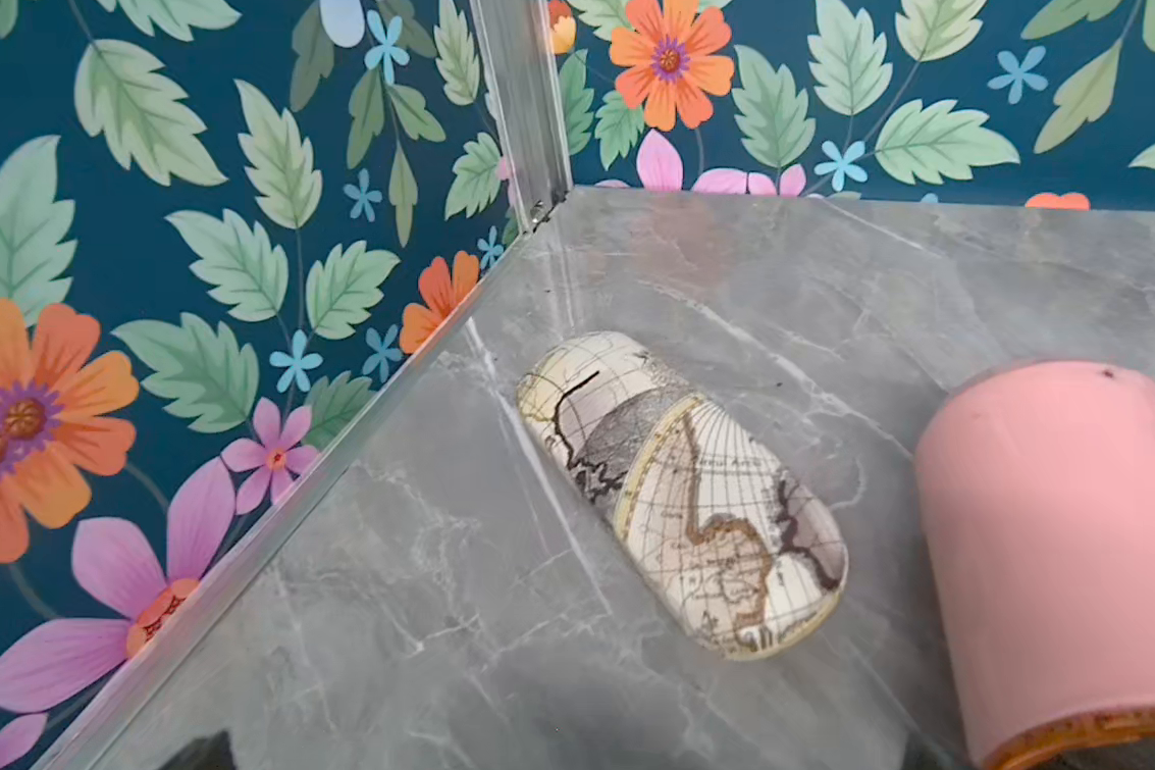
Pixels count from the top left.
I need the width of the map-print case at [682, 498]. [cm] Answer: 5.9 centimeters.
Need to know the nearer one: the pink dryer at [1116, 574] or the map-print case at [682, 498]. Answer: The pink dryer.
